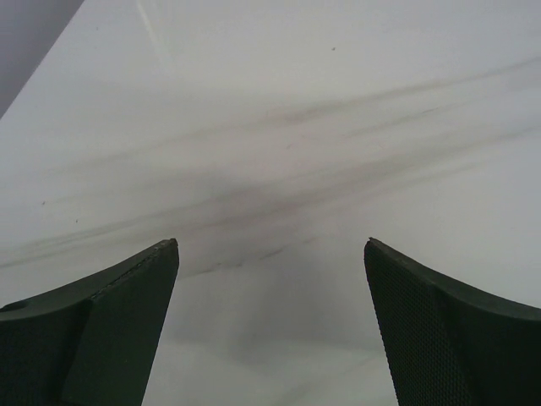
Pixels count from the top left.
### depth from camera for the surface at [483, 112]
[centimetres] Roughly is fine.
About 25 centimetres from the camera.

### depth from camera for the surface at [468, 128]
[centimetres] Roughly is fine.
About 24 centimetres from the camera.

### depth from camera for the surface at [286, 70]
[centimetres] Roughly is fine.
About 28 centimetres from the camera.

